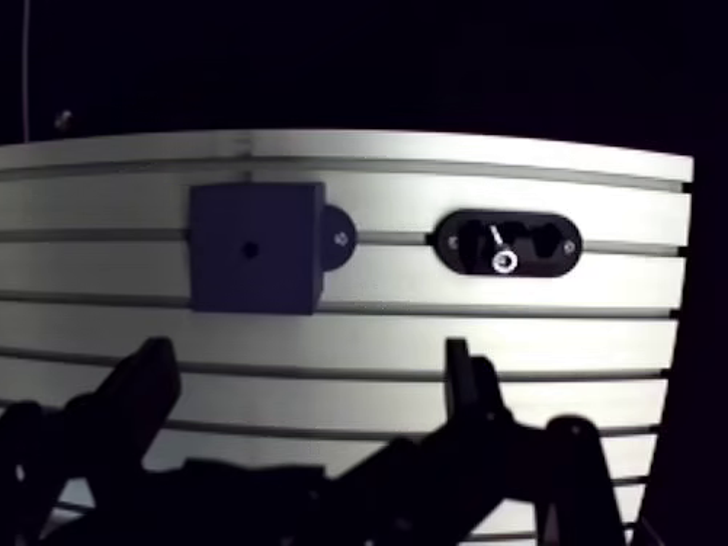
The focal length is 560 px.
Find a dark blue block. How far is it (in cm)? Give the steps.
Position in the image: (255, 221)
Edges: (257, 183), (257, 311)
Size in the image = 311 - 183 = 128 px
Actual size ≈ 7.4 cm
Distance = focal length × actual size / size in the image = 560 × 7.4 / 128 = 32.4 cm
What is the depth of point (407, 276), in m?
0.389
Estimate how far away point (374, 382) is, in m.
0.404
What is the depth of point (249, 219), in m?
0.307
